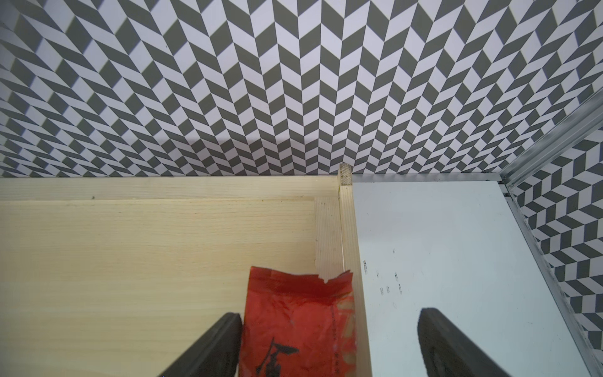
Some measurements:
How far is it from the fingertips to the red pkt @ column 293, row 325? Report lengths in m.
0.015 metres
